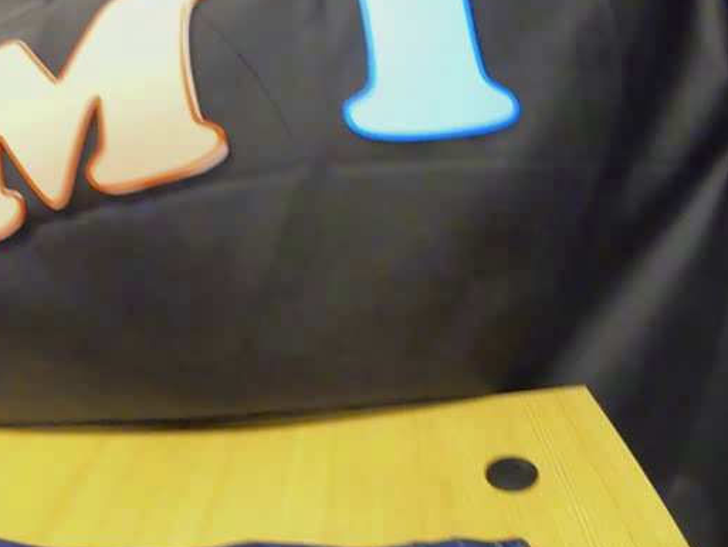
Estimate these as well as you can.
How far is point (98,269) located from point (356,299)? Use inches. Say it as you would aloud.

eleven inches

Quick one: depth of point (98,269)? Use inches. Say it as you would aloud.

seventeen inches

What distance is point (356,299) from the camera at? Use inches. Say it as you would aloud.

nineteen inches

Need to know if point (109,115) is further from the camera than point (149,324). Answer yes or no.

no

Tell me the distance from the camera to point (443,310). Use inches. Say it as you would aloud.

nineteen inches

